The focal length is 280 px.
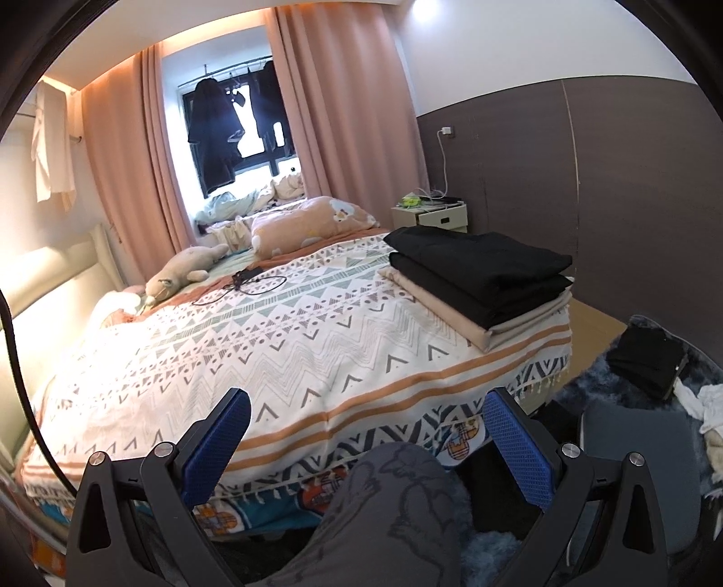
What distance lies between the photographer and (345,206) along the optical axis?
1.369 meters

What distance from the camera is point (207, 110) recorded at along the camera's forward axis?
57.69 inches

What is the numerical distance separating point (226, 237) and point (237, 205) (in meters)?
0.384

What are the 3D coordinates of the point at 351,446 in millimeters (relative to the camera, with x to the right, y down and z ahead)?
(-19, 209, 389)

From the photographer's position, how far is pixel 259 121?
1.920 m

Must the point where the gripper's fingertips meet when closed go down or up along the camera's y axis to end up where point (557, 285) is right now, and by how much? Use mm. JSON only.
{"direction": "up", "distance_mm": 84}

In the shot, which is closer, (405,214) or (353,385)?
(353,385)

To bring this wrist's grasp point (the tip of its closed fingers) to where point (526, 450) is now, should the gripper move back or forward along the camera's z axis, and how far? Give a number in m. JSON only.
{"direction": "back", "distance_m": 0.058}

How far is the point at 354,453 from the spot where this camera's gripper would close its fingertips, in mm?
321

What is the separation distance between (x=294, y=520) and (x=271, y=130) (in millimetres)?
2667

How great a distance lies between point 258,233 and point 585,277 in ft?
5.442

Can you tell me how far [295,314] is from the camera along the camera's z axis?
27.43 inches

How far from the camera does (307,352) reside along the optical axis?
0.530m

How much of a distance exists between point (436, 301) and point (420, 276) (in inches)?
2.82

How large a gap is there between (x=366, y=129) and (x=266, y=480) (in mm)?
2028

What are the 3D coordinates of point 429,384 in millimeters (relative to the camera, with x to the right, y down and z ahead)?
(102, 117, 418)

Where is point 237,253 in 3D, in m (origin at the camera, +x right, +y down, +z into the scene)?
(-0.824, -0.362, 1.666)

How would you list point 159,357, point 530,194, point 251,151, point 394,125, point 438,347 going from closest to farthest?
point 438,347 → point 159,357 → point 530,194 → point 394,125 → point 251,151

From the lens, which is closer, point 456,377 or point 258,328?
point 456,377

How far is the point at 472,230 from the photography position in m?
1.776

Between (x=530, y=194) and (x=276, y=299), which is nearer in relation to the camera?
(x=276, y=299)

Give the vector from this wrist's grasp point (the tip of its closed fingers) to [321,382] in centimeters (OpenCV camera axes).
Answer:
(-7.1, 8.4, 31.4)

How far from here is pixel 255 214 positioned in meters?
1.942

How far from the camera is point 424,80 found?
1.503m

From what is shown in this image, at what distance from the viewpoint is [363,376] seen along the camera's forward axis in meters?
0.439

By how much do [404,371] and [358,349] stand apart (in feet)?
0.351

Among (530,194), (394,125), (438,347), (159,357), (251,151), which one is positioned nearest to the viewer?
(438,347)
